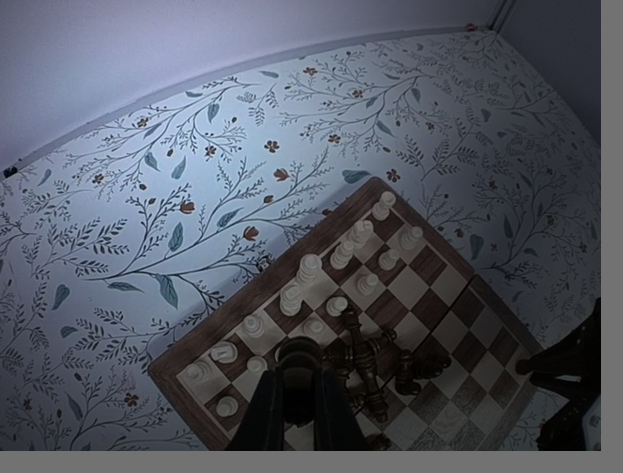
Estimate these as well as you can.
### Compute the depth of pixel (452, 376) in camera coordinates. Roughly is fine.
24 cm

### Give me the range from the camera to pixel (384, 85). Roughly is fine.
42 cm

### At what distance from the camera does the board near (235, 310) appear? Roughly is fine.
26 cm

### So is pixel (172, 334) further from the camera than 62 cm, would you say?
no

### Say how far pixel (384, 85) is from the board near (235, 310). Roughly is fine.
36 cm

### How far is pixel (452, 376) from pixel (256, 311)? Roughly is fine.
18 cm

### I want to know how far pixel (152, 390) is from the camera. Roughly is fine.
25 cm

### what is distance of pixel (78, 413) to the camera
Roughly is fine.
22 cm

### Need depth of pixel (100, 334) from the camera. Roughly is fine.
26 cm

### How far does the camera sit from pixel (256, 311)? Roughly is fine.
26 cm

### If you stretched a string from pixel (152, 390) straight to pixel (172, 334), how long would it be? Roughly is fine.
6 cm

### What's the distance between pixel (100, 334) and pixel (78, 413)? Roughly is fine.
9 cm

